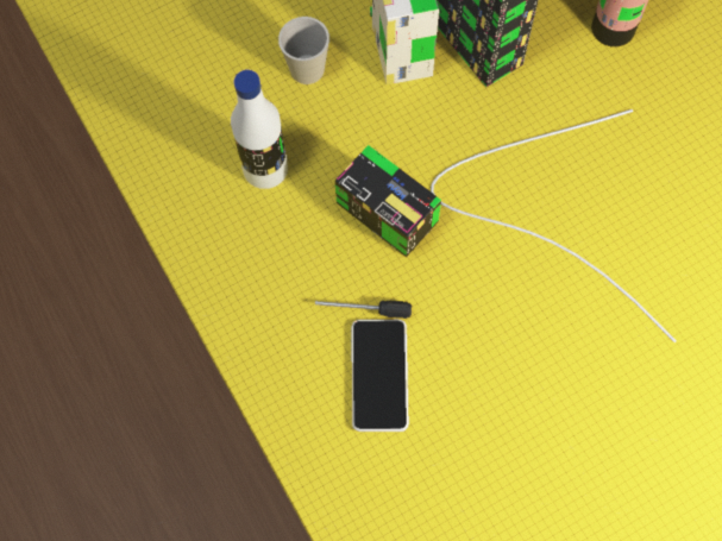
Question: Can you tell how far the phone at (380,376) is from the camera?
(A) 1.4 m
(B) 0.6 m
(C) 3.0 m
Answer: A

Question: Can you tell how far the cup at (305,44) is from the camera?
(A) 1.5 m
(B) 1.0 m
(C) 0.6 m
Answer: A

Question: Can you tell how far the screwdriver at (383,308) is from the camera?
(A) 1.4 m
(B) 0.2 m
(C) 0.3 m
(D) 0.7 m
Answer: A

